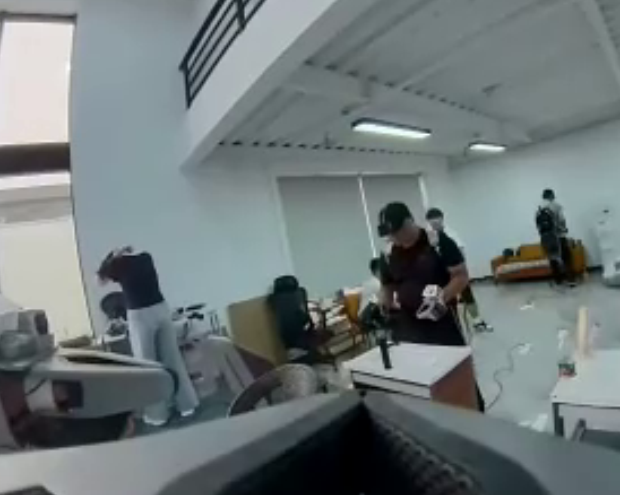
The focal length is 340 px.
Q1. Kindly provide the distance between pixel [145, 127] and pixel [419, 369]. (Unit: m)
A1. 3.723

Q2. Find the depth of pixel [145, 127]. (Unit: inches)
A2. 144.0

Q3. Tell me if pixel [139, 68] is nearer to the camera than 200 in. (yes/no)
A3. Yes

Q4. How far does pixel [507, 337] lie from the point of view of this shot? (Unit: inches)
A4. 131.8

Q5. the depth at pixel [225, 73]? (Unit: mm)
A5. 2720

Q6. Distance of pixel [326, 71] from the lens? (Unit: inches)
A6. 107.0

